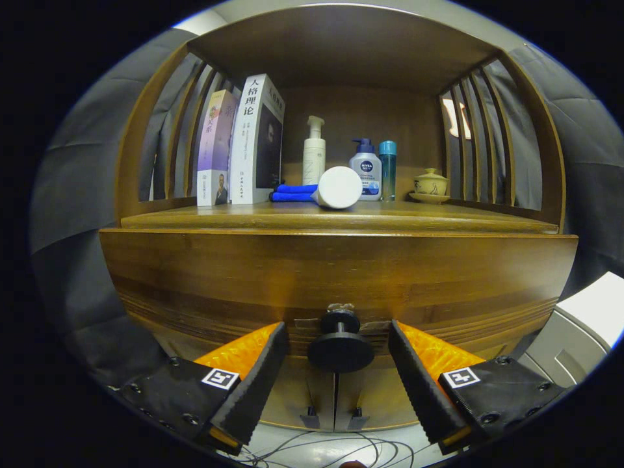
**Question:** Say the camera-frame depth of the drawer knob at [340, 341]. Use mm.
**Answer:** 107 mm

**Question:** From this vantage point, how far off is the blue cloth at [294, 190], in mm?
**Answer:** 344 mm

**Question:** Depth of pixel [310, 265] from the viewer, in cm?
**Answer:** 13.5 cm

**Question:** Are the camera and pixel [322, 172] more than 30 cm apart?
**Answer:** yep

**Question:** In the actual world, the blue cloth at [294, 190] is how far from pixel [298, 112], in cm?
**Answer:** 30.7 cm

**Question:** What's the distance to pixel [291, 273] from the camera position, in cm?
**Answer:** 13.8 cm

